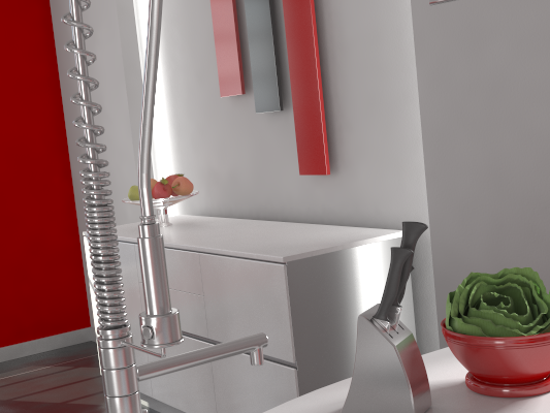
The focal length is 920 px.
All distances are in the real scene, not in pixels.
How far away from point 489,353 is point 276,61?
2.84 metres

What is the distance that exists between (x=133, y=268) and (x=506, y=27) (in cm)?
215

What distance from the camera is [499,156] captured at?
10.1ft

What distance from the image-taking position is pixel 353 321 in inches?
139

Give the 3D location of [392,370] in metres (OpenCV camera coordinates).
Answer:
(0.19, 0.27, 1.53)

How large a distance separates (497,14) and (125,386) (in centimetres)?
230

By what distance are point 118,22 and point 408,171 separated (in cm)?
219

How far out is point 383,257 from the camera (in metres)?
3.61

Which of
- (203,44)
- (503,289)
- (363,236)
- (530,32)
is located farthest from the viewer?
(203,44)

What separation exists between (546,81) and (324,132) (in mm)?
1310

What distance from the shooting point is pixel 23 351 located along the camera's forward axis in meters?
5.81

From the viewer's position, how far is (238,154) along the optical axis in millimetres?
4708

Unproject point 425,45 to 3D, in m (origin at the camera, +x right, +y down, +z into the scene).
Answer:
(0.52, -0.56, 3.26)

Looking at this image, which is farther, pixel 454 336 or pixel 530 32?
pixel 530 32

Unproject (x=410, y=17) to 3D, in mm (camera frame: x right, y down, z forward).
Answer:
(518, -730, 3593)

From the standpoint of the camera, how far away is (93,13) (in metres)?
5.38

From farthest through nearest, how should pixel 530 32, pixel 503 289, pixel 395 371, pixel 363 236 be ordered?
pixel 363 236 > pixel 530 32 > pixel 503 289 > pixel 395 371

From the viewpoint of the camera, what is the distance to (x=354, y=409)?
5.15ft

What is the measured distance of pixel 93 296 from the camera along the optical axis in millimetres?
4803

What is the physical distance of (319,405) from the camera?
5.43ft

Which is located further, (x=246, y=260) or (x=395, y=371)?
(x=246, y=260)

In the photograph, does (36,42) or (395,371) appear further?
(36,42)

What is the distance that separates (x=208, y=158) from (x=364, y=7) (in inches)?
58.1
